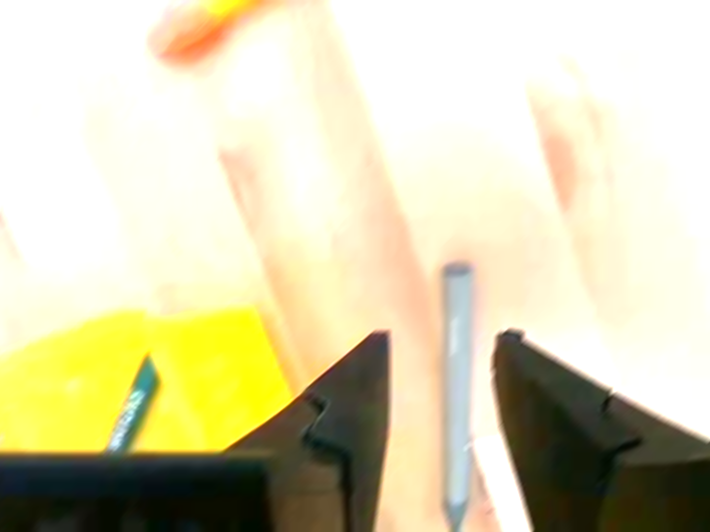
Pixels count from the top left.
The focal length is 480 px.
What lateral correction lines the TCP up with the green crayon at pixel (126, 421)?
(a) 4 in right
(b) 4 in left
b

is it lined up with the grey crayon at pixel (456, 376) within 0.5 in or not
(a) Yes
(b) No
b

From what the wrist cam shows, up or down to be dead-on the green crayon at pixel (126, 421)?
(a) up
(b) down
b

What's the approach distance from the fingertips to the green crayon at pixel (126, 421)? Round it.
2 in.

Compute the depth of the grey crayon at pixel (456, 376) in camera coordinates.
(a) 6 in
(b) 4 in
a

